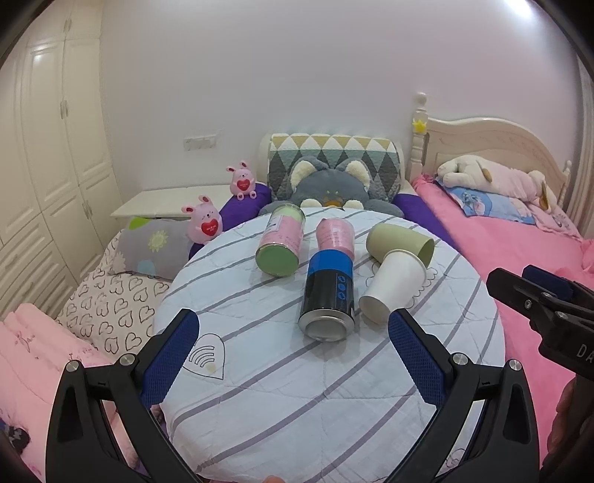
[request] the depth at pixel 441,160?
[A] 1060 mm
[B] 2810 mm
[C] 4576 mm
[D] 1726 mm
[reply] A
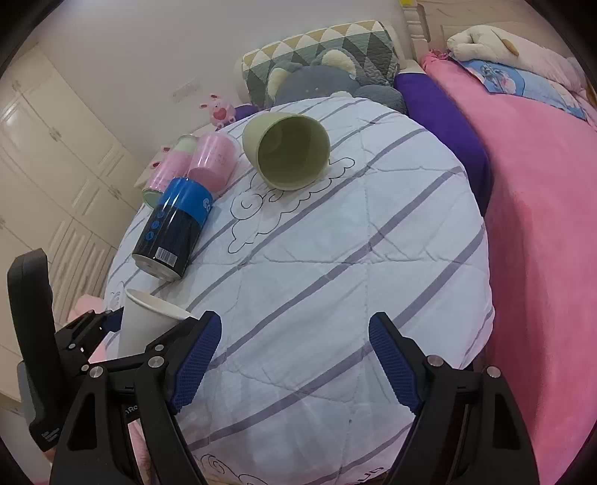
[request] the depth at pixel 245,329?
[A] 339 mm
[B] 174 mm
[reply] B
